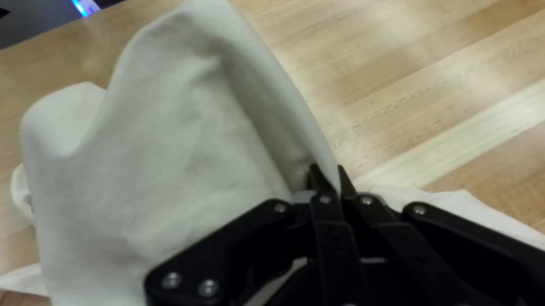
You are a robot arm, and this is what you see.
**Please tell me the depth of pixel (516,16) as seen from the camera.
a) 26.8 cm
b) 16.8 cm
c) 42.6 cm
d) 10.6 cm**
a) 26.8 cm

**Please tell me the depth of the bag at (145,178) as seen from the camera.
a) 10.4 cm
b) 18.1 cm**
b) 18.1 cm

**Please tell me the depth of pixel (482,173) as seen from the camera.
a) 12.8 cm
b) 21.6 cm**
b) 21.6 cm

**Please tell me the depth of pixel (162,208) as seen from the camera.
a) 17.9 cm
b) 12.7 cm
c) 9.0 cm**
a) 17.9 cm

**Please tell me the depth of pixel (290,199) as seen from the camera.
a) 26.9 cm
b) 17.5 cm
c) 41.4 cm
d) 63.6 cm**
b) 17.5 cm

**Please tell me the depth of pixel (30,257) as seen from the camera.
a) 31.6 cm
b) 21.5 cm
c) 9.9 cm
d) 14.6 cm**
b) 21.5 cm

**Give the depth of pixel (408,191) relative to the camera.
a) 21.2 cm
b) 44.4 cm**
a) 21.2 cm

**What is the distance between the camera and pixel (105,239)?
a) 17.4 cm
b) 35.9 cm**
a) 17.4 cm

